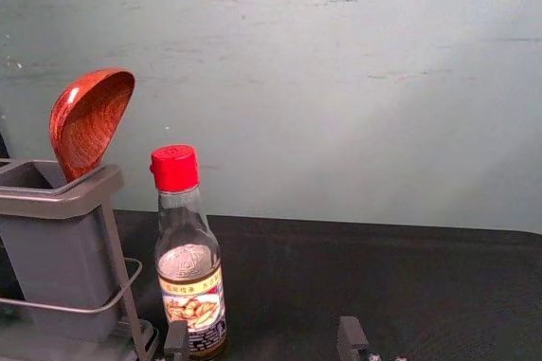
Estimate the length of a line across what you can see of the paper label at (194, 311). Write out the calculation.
Actual span ≈ 4.8 cm
Edge pixels: (167, 317), (225, 306)
Span in pixels = √((225 − 167)² + (317 − 306)²) = 59 px
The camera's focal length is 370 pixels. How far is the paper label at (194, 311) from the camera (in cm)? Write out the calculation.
Distance from the camera = focal length × actual span ÷ span in pixels = 370 × 4.8 ÷ 59 = 30.1 cm
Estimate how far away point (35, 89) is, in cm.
82.7
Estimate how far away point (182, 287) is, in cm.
28.1
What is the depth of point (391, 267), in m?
0.403
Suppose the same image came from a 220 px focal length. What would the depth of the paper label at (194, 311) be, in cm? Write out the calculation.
Distance from the camera = focal length × actual span ÷ span in pixels = 220 × 4.8 ÷ 59 = 17.9 cm
